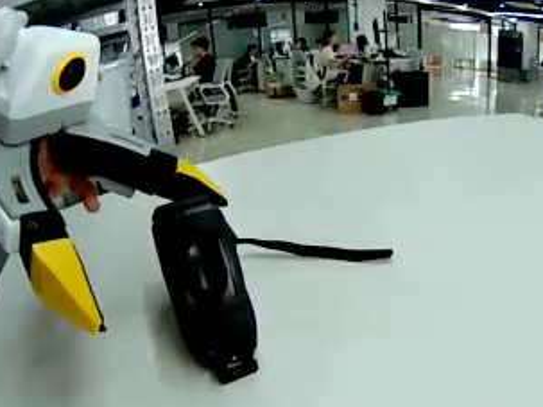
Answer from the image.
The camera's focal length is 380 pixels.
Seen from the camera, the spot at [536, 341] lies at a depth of 18.3 cm.
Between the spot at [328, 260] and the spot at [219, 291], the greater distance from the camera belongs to the spot at [328, 260].
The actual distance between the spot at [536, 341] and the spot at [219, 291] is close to 19.8 cm.
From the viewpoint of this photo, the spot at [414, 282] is 26.0 cm away.
